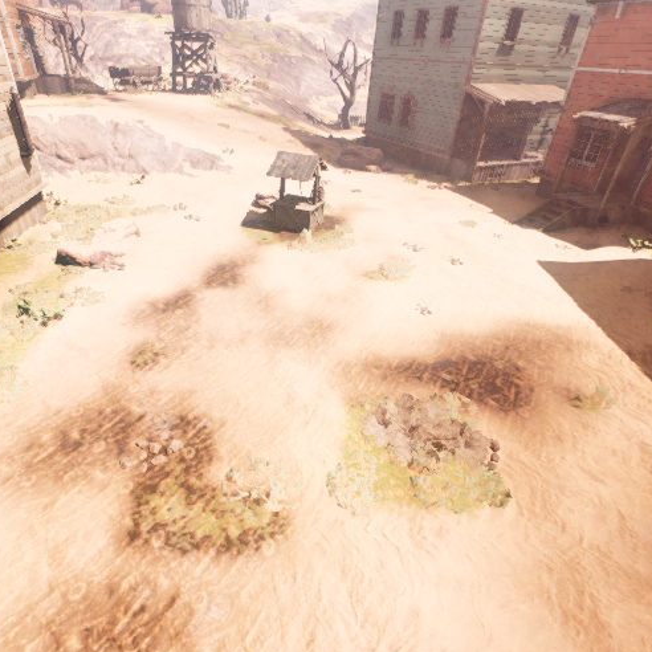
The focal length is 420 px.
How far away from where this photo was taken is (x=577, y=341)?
9.88m

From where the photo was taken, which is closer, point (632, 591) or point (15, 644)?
point (15, 644)

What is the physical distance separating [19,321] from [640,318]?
578 inches

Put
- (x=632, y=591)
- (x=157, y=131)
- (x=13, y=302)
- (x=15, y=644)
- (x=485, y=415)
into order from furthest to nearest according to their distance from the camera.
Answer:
(x=157, y=131), (x=13, y=302), (x=485, y=415), (x=632, y=591), (x=15, y=644)

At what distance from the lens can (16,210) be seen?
1291 cm

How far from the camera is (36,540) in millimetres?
4963

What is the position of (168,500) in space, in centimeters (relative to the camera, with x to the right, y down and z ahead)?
(-217, 241, 559)

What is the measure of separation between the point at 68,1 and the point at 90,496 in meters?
63.3

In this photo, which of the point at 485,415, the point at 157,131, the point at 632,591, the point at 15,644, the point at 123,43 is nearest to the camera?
the point at 15,644

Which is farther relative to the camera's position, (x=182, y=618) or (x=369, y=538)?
(x=369, y=538)

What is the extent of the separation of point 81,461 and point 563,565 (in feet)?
22.1

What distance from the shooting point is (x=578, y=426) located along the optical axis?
7470 millimetres

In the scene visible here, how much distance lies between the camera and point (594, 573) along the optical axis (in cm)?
527

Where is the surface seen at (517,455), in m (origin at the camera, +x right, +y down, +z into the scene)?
(3.01, 2.07, 6.79)

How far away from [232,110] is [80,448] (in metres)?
29.1

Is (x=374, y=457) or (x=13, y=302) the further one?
(x=13, y=302)

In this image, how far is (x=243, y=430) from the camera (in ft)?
22.4

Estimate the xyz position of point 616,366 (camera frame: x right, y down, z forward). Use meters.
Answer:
(5.99, 0.88, 9.12)

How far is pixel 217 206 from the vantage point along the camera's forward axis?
1688 cm

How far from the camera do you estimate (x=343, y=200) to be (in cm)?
1856

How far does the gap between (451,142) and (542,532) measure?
21.1 metres

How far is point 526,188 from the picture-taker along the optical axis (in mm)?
21876

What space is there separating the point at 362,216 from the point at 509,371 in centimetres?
966
